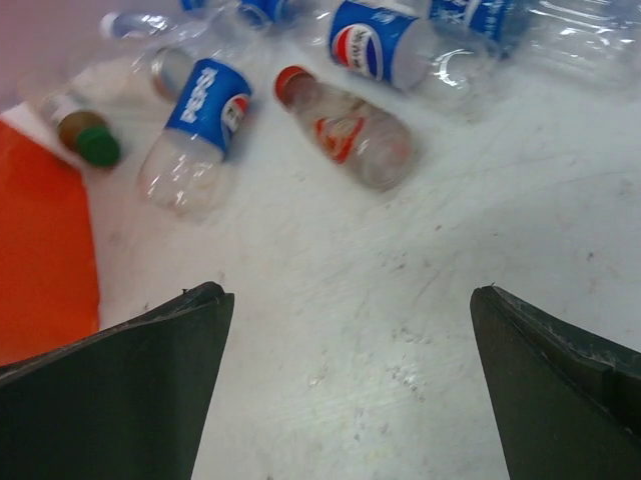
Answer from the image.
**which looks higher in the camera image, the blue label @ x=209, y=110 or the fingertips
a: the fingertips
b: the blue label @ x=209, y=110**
b

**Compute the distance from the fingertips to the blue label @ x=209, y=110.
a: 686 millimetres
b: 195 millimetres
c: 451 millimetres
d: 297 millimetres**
d

